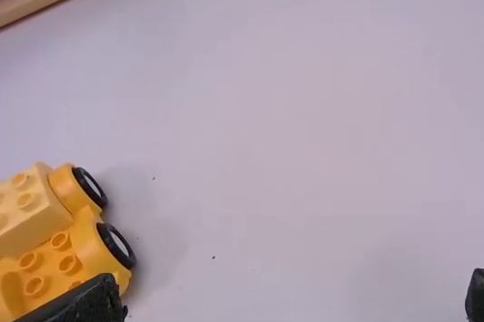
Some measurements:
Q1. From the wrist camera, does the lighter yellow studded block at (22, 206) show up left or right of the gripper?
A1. Left.

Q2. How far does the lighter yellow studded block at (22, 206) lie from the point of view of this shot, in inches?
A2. Roughly 6.6 inches.

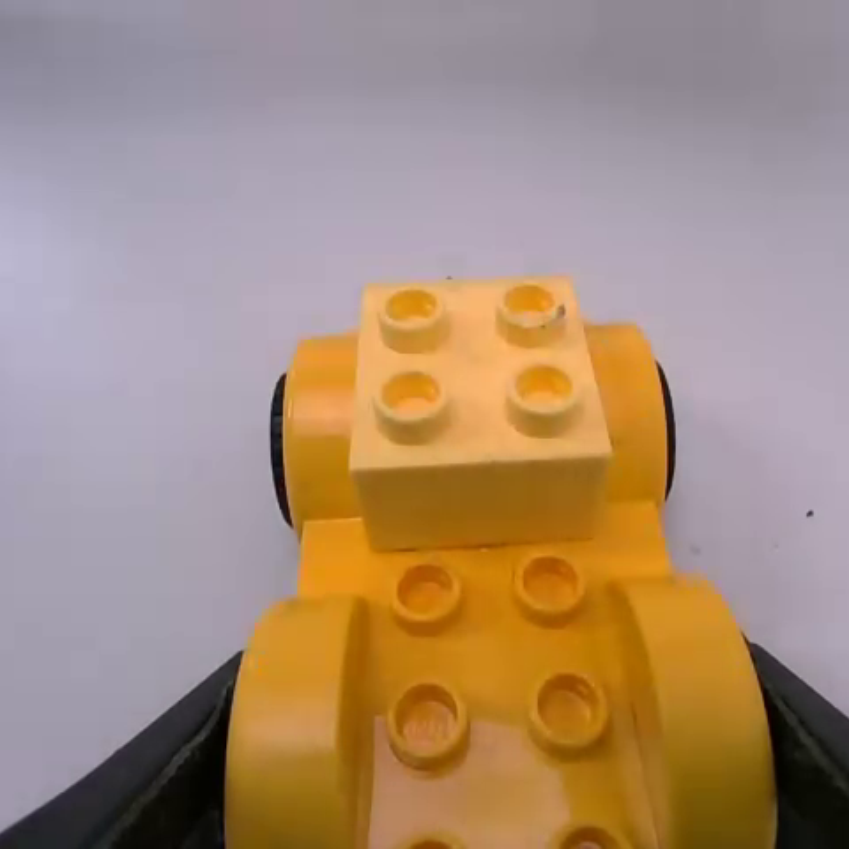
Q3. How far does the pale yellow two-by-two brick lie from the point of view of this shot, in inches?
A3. Roughly 3.2 inches.

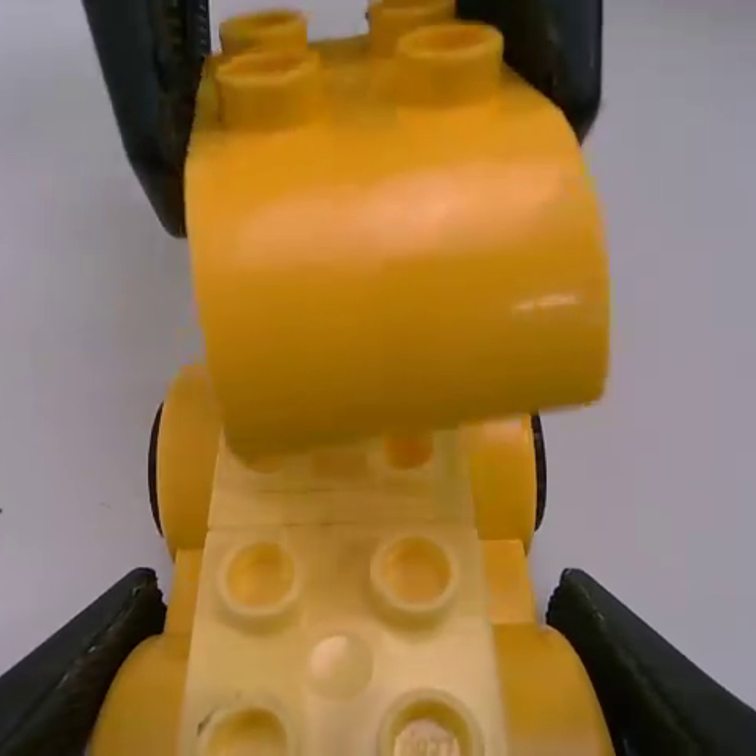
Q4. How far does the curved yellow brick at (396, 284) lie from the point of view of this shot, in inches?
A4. Roughly 2.0 inches.

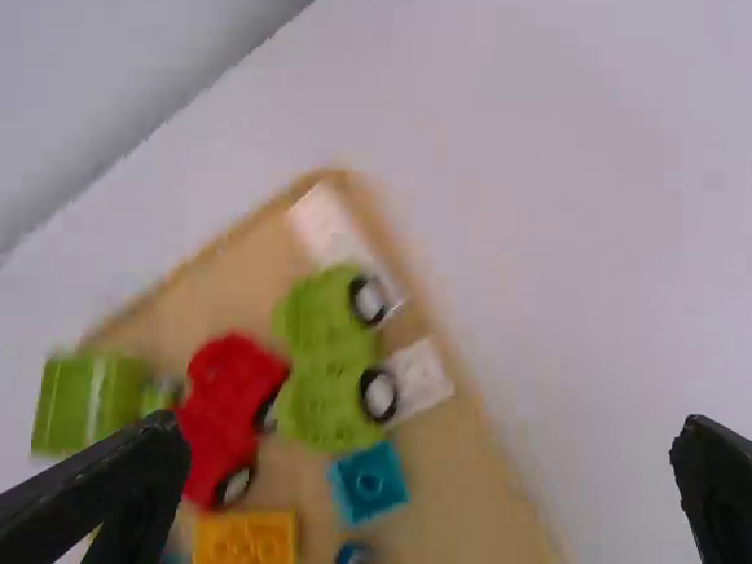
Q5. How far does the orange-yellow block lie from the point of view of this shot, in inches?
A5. Roughly 10.5 inches.

